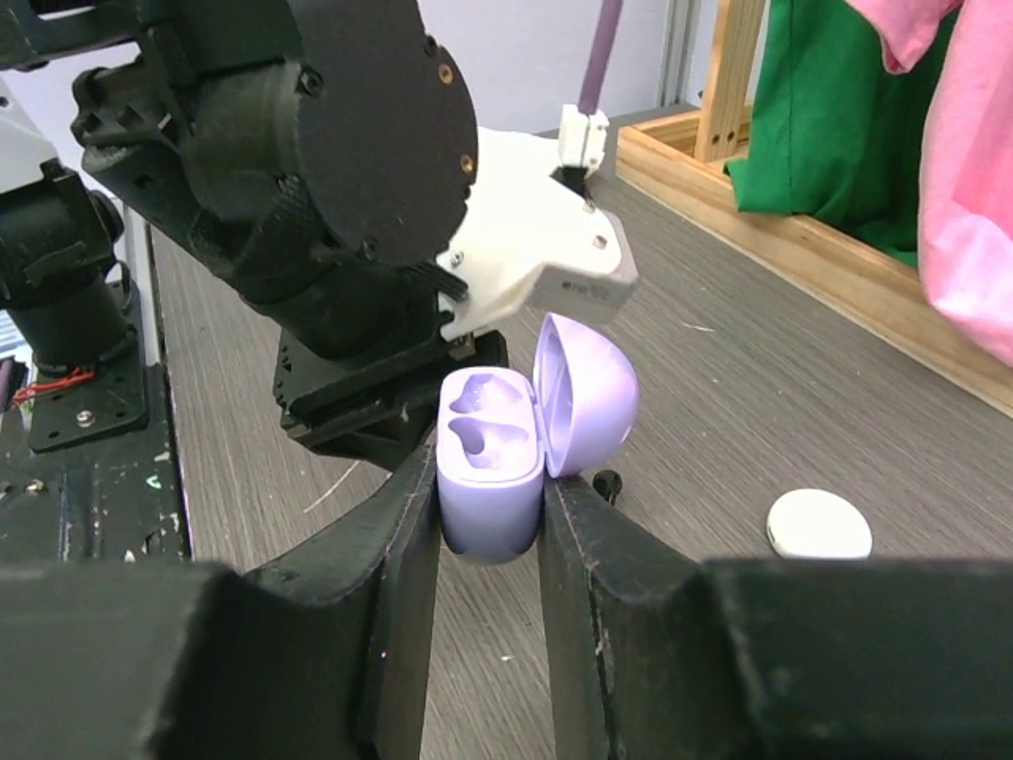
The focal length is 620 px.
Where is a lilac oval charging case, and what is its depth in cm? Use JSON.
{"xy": [508, 428], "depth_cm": 12.4}
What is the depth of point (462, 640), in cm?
29.7
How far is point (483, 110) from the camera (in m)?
0.809
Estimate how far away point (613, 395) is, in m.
0.112
